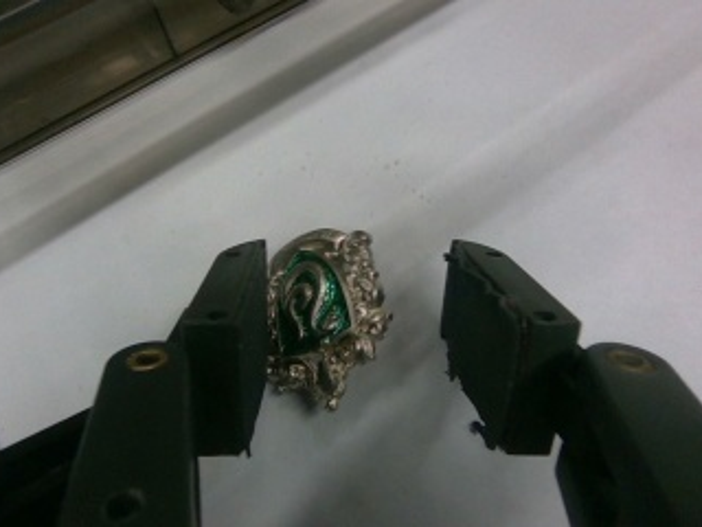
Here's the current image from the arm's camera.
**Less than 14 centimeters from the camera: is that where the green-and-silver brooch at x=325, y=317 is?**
yes

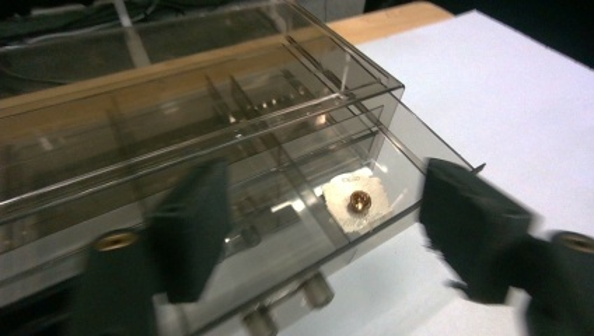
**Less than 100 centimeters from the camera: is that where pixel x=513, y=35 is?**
yes

